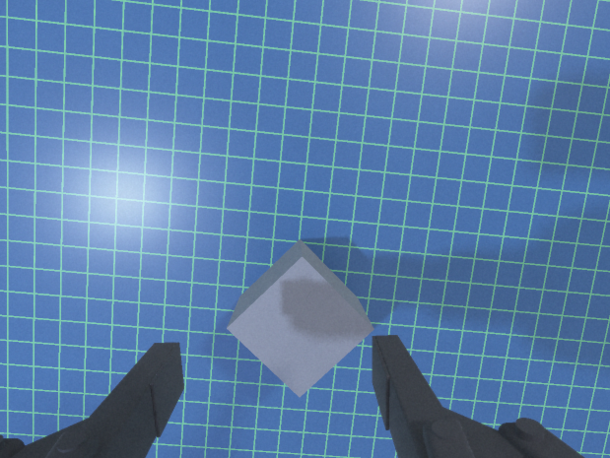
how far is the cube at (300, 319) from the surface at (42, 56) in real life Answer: about 0.187 m
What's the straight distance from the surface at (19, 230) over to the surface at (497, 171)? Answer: about 0.264 m
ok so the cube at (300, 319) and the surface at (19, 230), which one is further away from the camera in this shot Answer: the surface at (19, 230)
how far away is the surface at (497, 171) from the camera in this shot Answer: about 0.221 m
